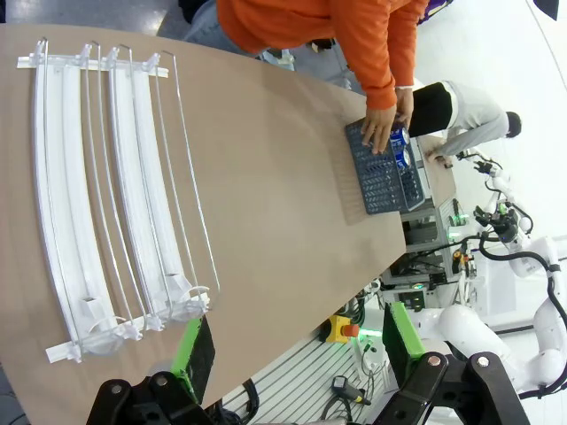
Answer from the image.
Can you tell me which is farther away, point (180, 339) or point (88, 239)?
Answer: point (180, 339)
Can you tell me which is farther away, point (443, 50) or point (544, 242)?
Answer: point (443, 50)
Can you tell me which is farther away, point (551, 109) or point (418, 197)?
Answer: point (551, 109)
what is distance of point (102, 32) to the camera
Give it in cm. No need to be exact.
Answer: approximately 38 centimetres
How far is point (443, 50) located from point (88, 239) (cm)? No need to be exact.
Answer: approximately 408 centimetres
